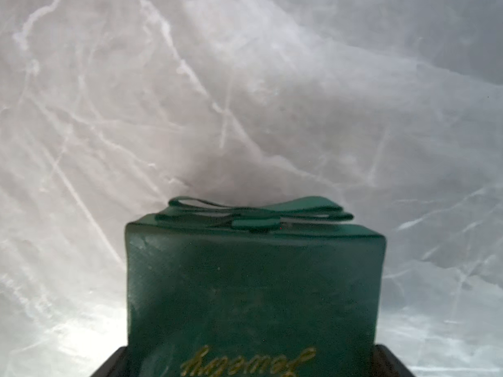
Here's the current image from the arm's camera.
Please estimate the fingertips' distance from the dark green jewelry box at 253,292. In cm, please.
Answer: 2.5 cm.
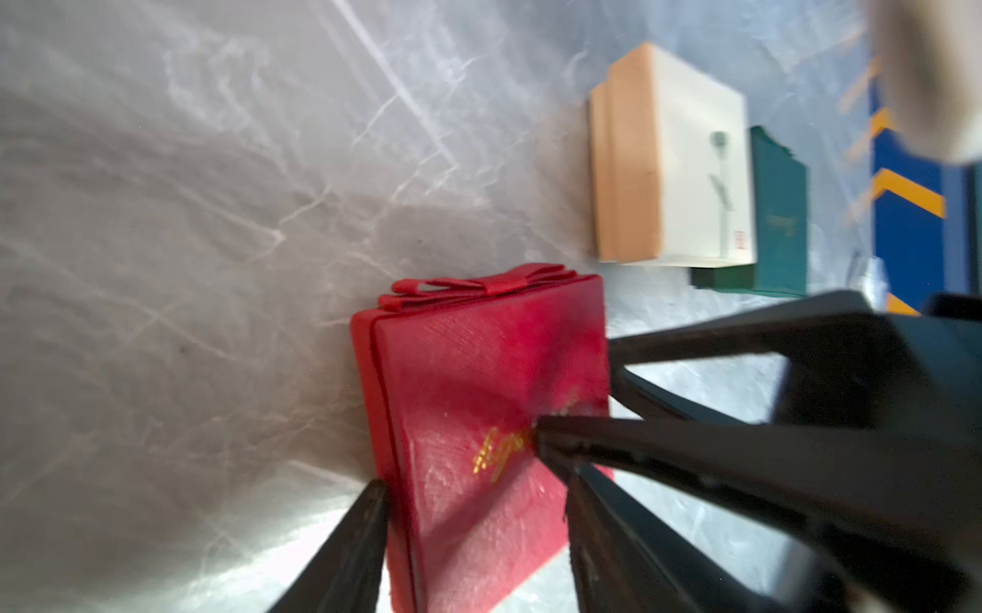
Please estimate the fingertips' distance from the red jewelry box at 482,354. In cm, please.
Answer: 3.7 cm.
